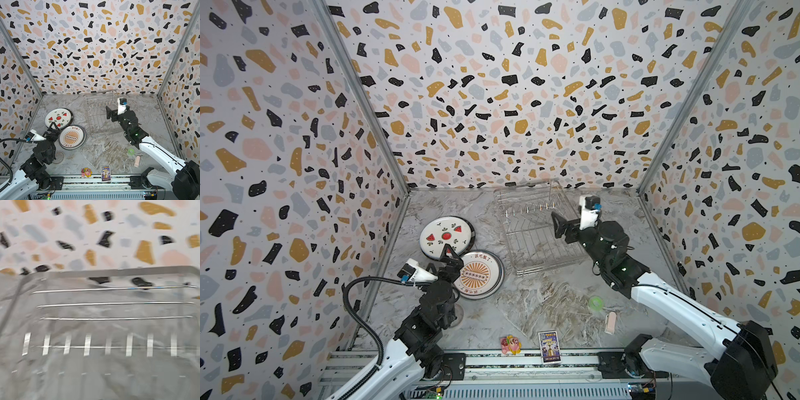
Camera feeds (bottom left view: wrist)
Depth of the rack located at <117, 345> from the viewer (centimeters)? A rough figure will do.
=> 51 centimeters
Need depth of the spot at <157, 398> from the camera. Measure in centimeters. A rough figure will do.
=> 44 centimeters
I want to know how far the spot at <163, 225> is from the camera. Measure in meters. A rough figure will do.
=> 0.52 meters
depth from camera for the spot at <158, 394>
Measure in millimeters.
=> 441 millimeters
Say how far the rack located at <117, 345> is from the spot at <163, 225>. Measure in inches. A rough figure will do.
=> 9 inches
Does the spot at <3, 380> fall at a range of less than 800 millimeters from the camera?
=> Yes
